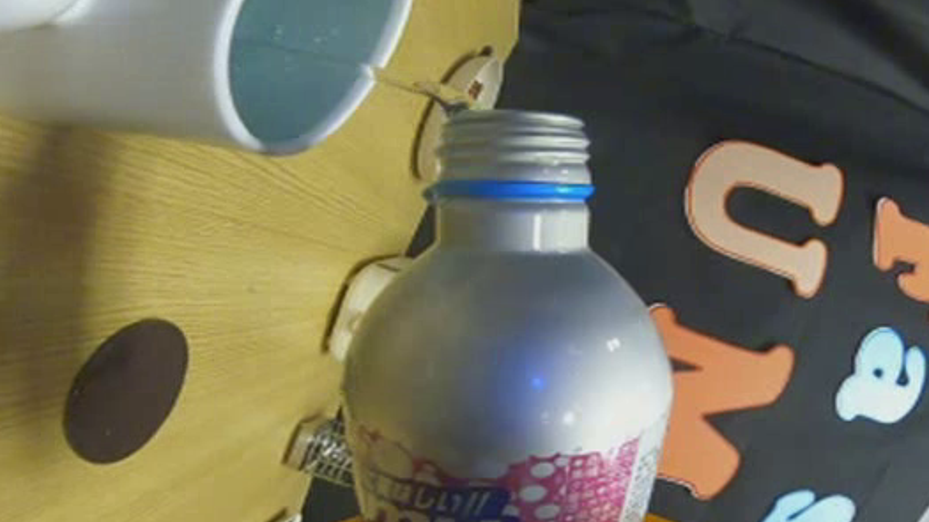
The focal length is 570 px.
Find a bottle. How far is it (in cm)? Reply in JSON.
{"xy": [505, 367], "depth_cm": 9.2}
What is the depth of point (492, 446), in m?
0.09
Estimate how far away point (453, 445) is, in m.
0.09
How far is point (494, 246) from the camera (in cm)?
10.1
